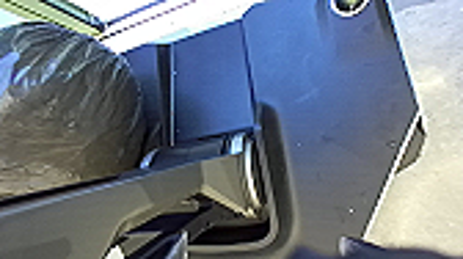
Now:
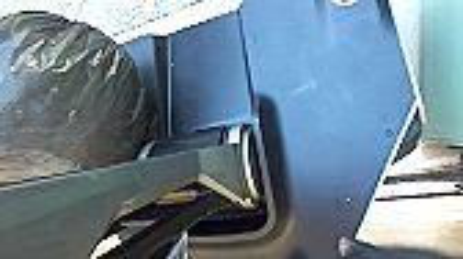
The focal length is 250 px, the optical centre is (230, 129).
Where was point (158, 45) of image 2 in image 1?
[161, 53]
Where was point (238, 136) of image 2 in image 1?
[241, 145]
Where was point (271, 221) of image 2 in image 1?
[274, 231]
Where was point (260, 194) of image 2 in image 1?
[263, 205]
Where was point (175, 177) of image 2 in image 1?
[178, 190]
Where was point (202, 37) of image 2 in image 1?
[205, 45]
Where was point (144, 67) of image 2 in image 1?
[147, 76]
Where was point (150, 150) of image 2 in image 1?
[152, 158]
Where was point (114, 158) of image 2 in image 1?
[113, 167]
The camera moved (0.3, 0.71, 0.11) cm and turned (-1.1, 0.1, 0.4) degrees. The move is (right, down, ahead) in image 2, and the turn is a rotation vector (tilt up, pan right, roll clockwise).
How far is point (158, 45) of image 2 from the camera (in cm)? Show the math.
Match in image 1: (161, 53)
Lens distortion: small
Corrected for the turn = (161, 53) rotated by (1.1, -0.1, -0.4) degrees = (160, 48)
Shift in y = 48 - 45 = 3 px, too small to triangulate
Estimated depth ≈ 52.0 cm
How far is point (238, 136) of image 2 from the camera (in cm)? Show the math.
Match in image 1: (241, 145)
Lens distortion: small
Corrected for the turn = (241, 145) rotated by (1.1, -0.1, -0.4) degrees = (241, 140)
Shift in y = 140 - 136 = 4 px, too small to triangulate
Estimated depth ≈ 34.5 cm
